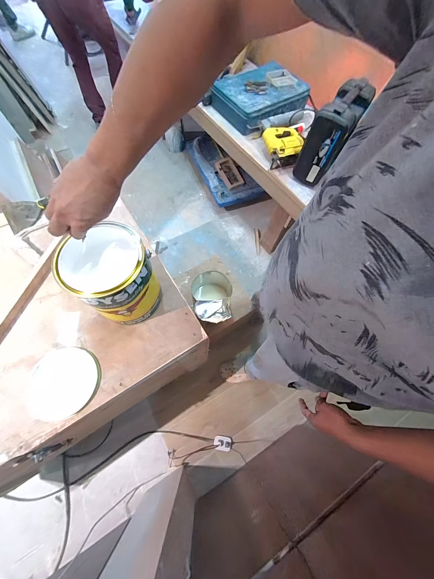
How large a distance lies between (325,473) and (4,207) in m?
1.360

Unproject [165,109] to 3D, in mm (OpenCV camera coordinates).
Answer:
(-63, -220, 271)

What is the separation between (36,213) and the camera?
67.8 cm

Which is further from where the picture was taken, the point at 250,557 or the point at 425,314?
the point at 250,557

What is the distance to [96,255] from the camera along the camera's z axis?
1.606 ft

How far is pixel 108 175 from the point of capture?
30.9 cm

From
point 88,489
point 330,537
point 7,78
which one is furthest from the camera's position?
point 7,78

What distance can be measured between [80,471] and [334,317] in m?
1.350

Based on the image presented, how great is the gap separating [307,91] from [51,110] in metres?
2.193

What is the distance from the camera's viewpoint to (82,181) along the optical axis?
312 mm

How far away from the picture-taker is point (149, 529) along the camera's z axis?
0.694m

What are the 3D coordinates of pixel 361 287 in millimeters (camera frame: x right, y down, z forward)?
(120, -1, 185)

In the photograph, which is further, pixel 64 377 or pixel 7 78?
pixel 7 78

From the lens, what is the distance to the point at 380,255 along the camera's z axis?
0.174m

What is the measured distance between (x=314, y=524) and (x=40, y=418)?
25.46 inches

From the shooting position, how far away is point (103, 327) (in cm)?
56.3

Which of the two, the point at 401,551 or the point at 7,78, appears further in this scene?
the point at 7,78

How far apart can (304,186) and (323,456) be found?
1.132 m

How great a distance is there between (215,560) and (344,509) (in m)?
0.360

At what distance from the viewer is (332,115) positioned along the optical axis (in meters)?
0.805

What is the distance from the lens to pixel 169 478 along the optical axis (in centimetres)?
98.3

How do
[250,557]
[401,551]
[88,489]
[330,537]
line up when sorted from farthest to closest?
[88,489], [250,557], [330,537], [401,551]

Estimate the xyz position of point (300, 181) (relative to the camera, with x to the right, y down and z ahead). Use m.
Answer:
(0.398, -0.515, 1.057)
